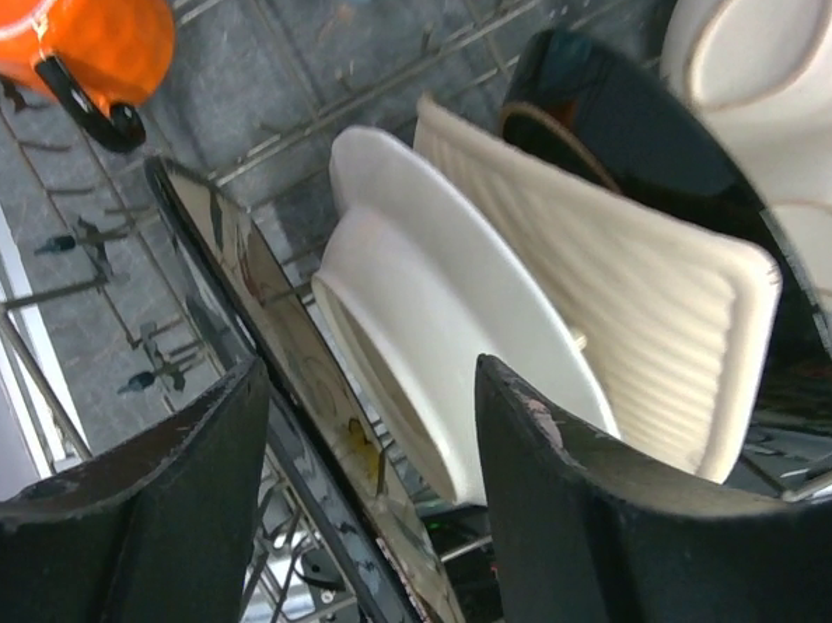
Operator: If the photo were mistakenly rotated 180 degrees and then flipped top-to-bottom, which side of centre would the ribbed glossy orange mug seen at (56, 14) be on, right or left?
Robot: right
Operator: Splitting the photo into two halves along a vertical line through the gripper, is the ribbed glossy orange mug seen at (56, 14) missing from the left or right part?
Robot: right
